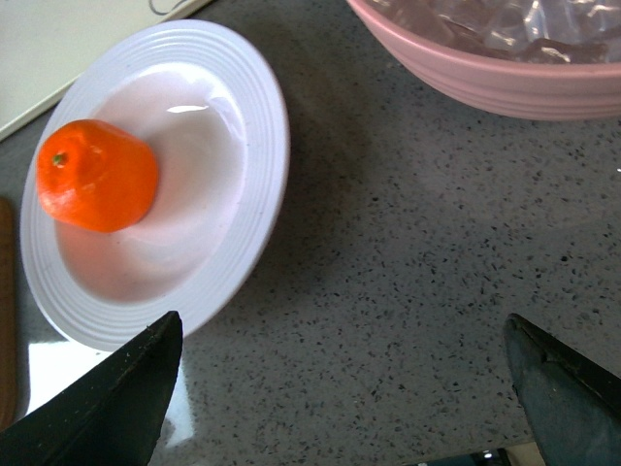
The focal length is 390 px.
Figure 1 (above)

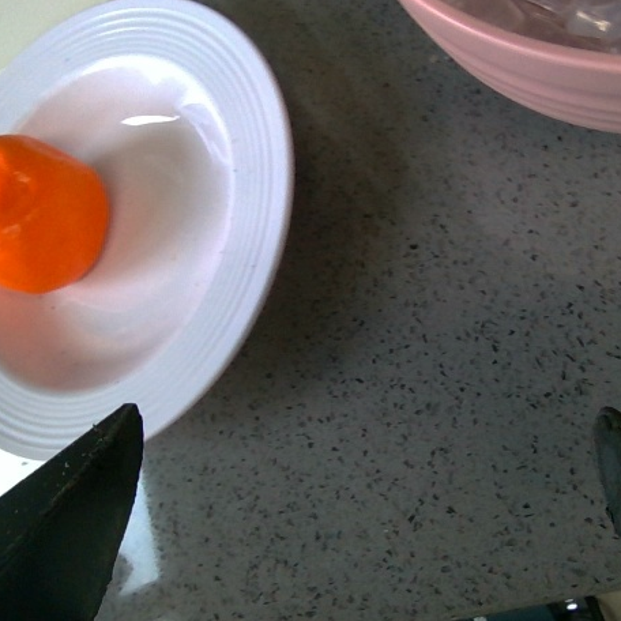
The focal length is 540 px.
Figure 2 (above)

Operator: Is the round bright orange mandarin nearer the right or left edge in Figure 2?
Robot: left
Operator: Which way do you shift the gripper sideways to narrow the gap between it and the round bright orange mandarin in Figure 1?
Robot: left
